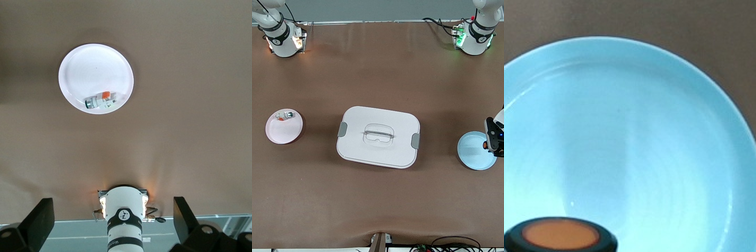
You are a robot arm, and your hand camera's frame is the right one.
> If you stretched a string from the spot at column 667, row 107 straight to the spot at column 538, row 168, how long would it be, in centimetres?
8.3 cm
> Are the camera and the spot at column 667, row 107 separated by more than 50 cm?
No
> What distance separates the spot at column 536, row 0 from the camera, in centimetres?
25.7 cm
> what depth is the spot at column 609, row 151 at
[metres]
0.257 m
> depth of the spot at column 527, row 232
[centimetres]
13.6 cm
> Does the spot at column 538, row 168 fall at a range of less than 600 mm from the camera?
Yes
